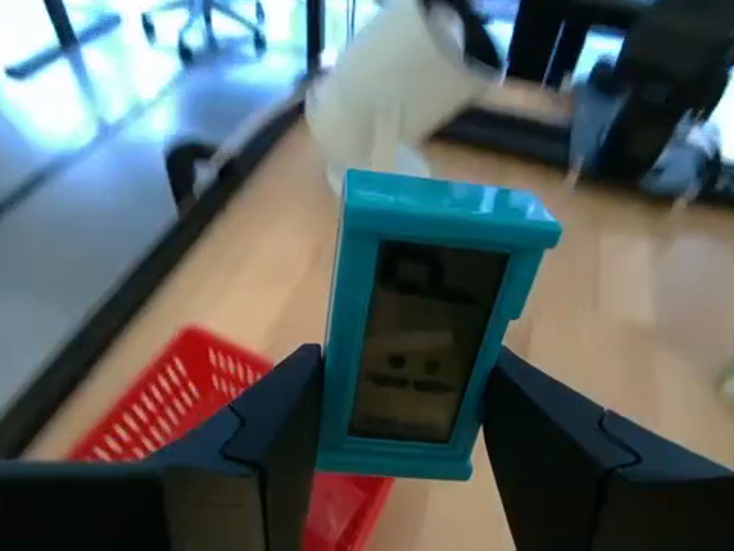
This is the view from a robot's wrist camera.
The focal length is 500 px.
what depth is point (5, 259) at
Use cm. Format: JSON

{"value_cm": 149.2}

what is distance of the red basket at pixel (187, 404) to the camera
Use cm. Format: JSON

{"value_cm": 31.2}

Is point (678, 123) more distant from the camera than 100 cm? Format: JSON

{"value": false}

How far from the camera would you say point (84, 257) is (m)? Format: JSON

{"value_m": 1.517}

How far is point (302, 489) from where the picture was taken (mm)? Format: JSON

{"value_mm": 81}

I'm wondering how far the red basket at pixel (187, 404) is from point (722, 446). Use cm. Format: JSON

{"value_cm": 35.5}

